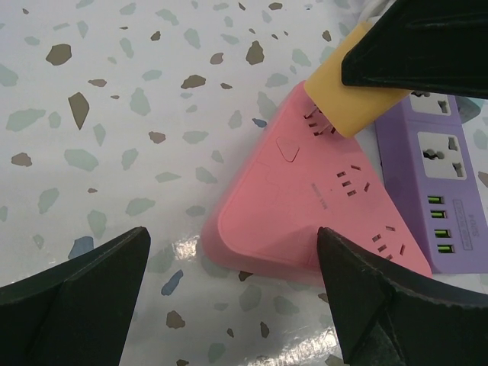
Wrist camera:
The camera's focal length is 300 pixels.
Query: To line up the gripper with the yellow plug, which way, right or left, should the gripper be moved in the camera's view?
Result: Right
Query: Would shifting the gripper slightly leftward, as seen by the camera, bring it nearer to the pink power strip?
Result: No
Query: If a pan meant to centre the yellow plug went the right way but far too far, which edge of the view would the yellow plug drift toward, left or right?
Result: Left
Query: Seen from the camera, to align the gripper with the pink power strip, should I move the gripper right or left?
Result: Right
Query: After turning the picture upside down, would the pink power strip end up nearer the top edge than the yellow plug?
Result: Yes
